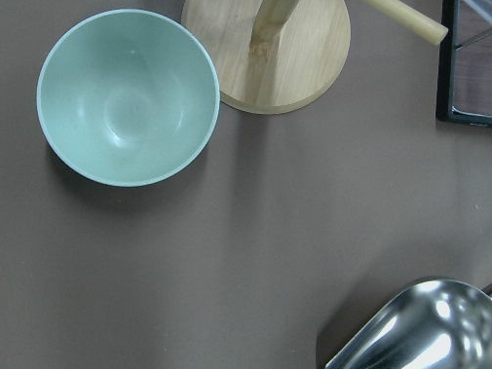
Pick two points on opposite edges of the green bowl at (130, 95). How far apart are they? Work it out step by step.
Real span ≈ 13.5 cm
Edge pixels: (36, 98), (219, 98)
Span in pixels = 219 − 36 = 183 px
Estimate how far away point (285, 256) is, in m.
0.385
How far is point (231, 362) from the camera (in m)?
0.371
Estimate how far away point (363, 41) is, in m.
0.414
